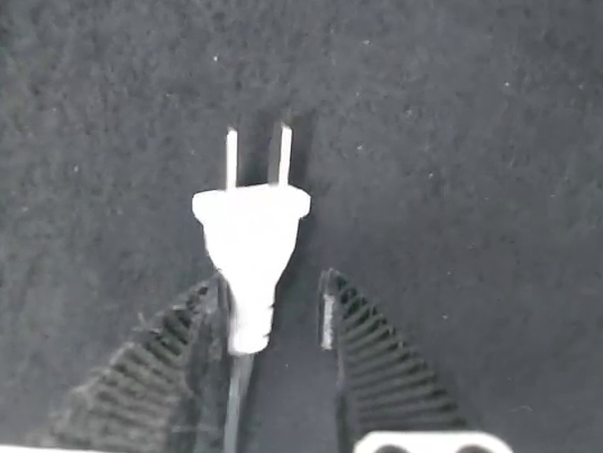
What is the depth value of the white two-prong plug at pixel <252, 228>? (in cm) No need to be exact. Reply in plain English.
Maybe 11 cm.
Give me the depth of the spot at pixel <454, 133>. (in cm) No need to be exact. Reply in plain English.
Its depth is about 12 cm.
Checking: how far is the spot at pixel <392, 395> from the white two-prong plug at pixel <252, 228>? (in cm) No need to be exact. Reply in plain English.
About 4 cm, straight-line.
